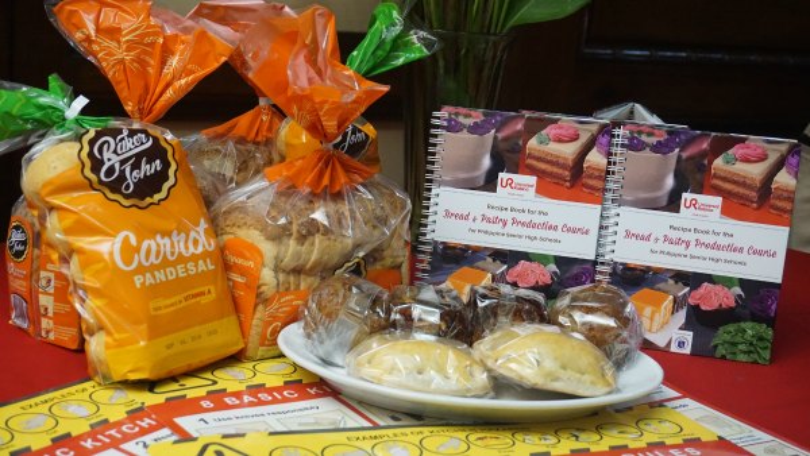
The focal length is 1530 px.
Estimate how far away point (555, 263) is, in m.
1.438
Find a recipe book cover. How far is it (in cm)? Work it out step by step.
Position in the image: (705, 236)
Endpoints: (697, 131), (713, 355)
Size in the image = sqrt((713 - 697)**2 + (355 - 131)**2) = 225 px
Actual size ~ 20.7 cm
Distance = focal length * actual size / size in the image = 1530 * 20.7 / 225 = 140.8 cm
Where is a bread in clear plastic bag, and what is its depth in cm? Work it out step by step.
Position in the image: (135, 250)
Endpoints: (81, 131), (184, 371)
Size in the image = sqrt((184 - 81)**2 + (371 - 131)**2) = 261 px
Actual size ~ 21.3 cm
Distance = focal length * actual size / size in the image = 1530 * 21.3 / 261 = 124.9 cm
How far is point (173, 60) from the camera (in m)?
1.316
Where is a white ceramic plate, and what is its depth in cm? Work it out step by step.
Position in the image: (473, 408)
Endpoints: (284, 354), (651, 391)
Size in the image = sqrt((651 - 284)**2 + (391 - 354)**2) = 369 px
Actual size ~ 29.0 cm
Distance = focal length * actual size / size in the image = 1530 * 29.0 / 369 = 120.2 cm
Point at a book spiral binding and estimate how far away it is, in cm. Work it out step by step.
Position in the image: (429, 196)
Endpoints: (420, 282), (439, 111)
Size in the image = sqrt((439 - 420)**2 + (282 - 111)**2) = 172 px
Actual size ~ 16.5 cm
Distance = focal length * actual size / size in the image = 1530 * 16.5 / 172 = 146.8 cm
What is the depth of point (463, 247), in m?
1.454
